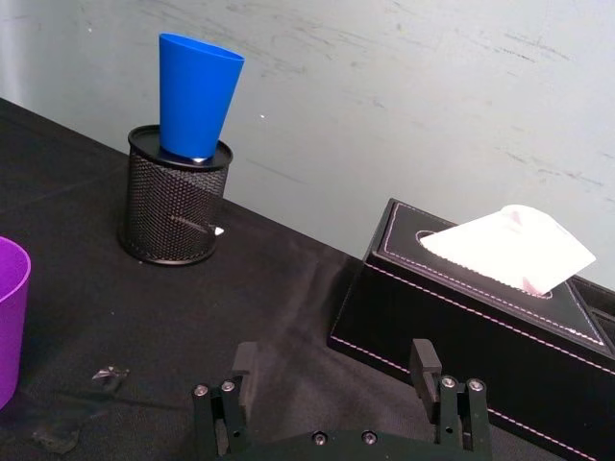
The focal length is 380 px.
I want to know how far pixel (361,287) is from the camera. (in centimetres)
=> 27.5 centimetres
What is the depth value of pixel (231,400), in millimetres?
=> 133 millimetres
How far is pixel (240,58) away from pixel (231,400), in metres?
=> 0.259 metres
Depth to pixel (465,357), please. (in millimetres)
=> 273 millimetres
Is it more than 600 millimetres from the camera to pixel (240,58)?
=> no
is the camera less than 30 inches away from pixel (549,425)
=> yes
